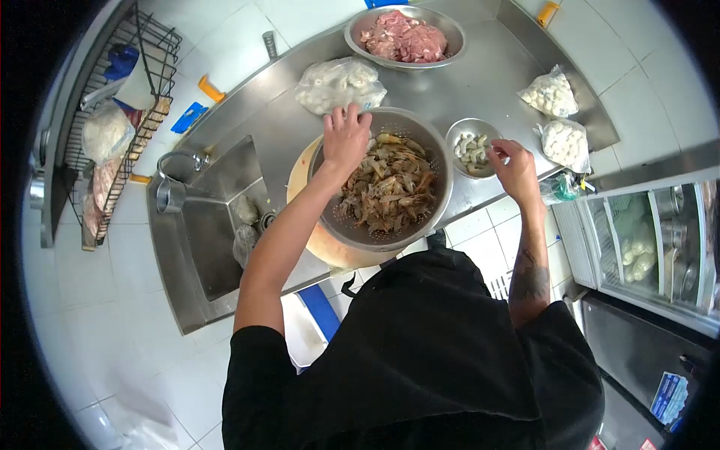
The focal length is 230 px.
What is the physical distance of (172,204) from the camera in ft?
2.358

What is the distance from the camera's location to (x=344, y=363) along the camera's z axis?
0.251 meters

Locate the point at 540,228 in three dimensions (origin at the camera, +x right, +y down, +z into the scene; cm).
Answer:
(27.1, -0.4, 31.9)

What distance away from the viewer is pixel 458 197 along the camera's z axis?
24.84 inches

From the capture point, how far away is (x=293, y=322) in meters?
1.745

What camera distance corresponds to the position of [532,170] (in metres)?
0.314

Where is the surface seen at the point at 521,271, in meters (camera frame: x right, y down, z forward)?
(0.256, 0.073, 0.354)

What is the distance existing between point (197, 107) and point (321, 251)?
27.36 inches

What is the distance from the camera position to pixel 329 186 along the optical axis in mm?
394

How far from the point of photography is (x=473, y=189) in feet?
2.062

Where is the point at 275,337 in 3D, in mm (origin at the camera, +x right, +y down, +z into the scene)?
(-133, 139, 257)

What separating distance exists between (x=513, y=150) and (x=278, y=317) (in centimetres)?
44.0

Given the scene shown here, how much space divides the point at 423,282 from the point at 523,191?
22.2 centimetres

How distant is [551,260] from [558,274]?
0.433ft

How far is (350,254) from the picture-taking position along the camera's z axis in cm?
55.0

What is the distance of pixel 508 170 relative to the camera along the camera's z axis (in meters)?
0.333
